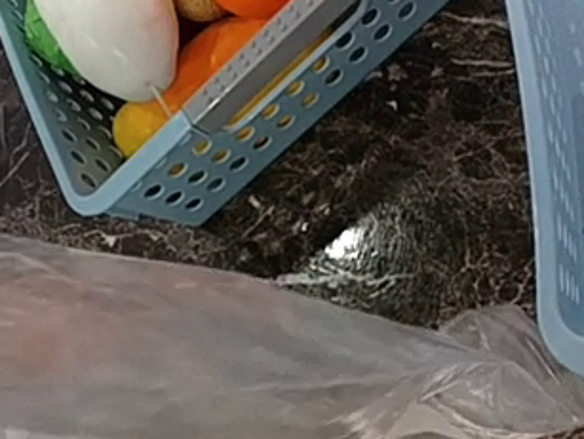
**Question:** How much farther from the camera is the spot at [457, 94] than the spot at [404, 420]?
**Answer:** 44 mm

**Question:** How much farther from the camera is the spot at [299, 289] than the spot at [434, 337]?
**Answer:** 39 mm

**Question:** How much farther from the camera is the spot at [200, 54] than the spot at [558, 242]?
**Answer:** 104 mm

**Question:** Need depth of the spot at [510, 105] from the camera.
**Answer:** 266 mm

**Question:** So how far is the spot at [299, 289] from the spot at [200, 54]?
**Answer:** 114 mm

